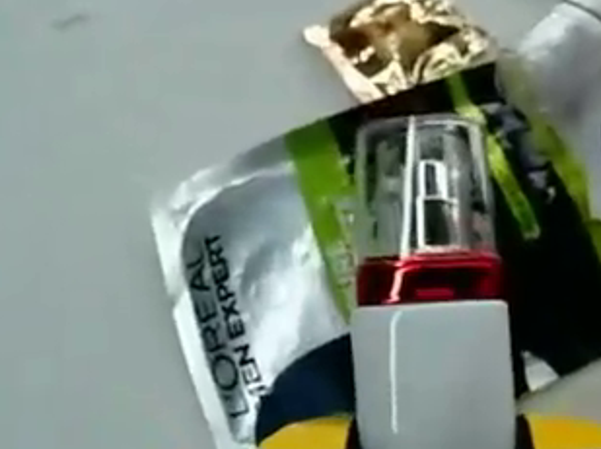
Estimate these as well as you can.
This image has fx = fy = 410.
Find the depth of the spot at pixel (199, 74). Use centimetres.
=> 19.0cm
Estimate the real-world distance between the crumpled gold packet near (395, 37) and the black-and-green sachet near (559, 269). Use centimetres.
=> 11.5cm
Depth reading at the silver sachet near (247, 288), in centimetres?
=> 14.4cm
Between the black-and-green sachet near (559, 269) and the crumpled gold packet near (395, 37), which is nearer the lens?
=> The black-and-green sachet
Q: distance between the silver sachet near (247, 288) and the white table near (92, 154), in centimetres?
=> 12.5cm
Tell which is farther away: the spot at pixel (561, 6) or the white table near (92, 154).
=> The white table near (92, 154)
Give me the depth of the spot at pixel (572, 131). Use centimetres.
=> 12.5cm
